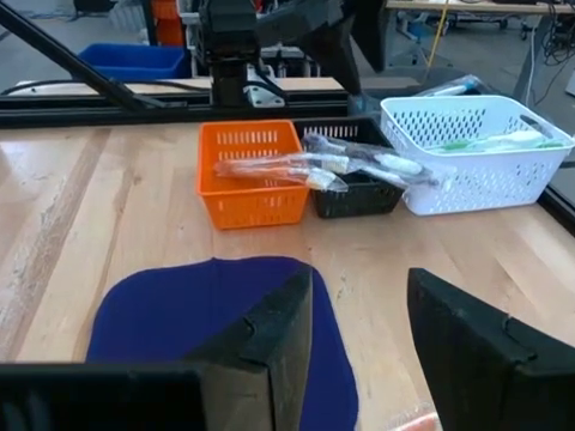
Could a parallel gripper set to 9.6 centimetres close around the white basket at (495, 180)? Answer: no
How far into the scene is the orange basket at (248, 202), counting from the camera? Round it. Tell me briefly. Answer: Looks like 38 centimetres.
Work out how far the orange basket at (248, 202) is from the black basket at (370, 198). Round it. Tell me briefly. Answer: approx 13 centimetres
